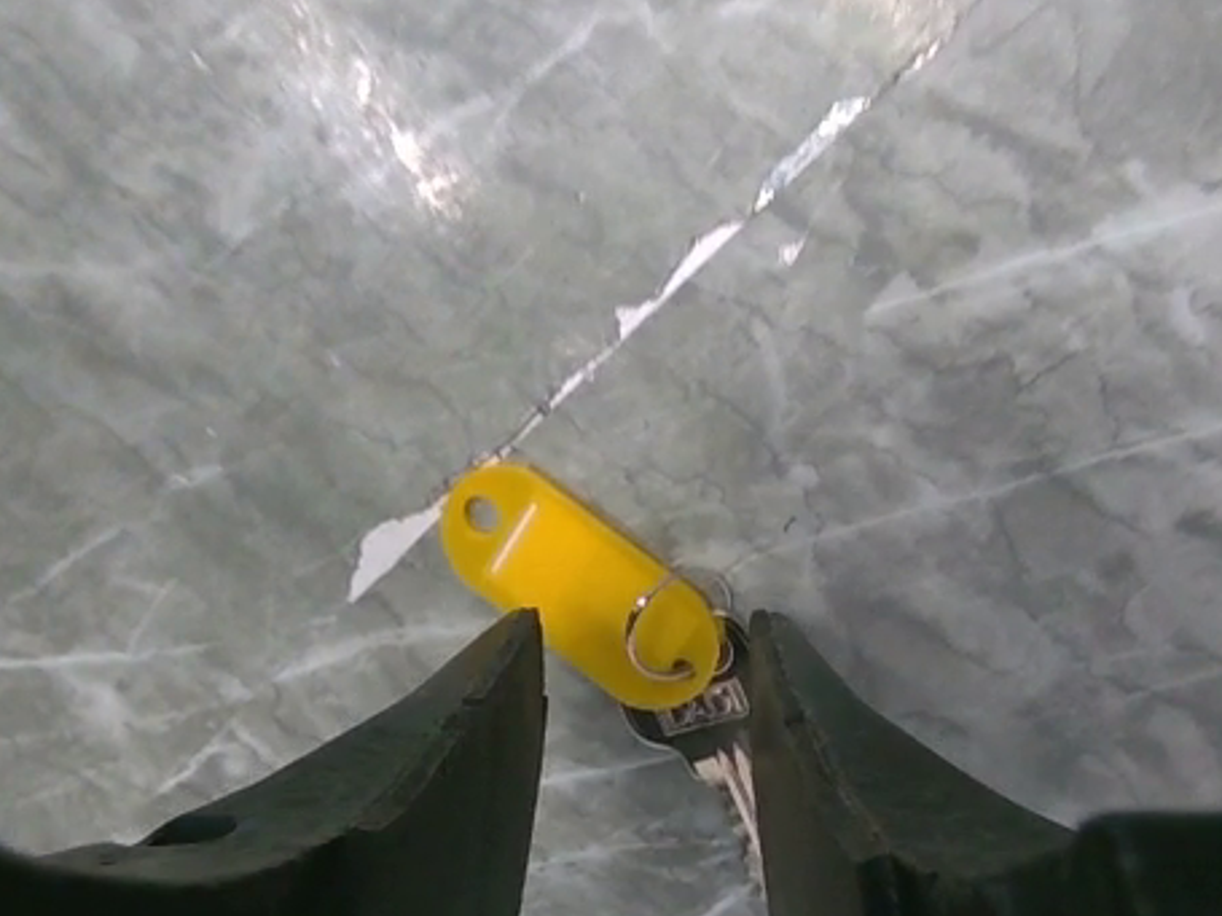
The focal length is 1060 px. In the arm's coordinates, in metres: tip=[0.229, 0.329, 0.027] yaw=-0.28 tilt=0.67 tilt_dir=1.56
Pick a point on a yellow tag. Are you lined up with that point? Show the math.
Yellow tag: pixel (525, 543)
Where the gripper would land if it went straight down: (654, 617)
Gap right in the picture: about -0.020 m
Gap up in the picture: about 0.010 m
Picture right, in the arm's axes = (cos(yaw), sin(yaw)) = (cos(-0.28), sin(-0.28)) = (0.961, -0.276)
Picture up, in the arm's axes = (-sin(yaw), cos(yaw)) = (0.276, 0.961)
Move = gap right * picture right + gap up * picture up = -0.020 * (0.961, -0.276) + 0.010 * (0.276, 0.961) = (-0.016, 0.015) m
Target = tip + move = (0.229, 0.329) + (-0.016, 0.015) = (0.213, 0.344) m
Distance to move = sqrt((-0.016)^2 + 0.015^2) = 0.022 m
Lined up (within 0.02 m)? 0.022 >= 0.02, so no
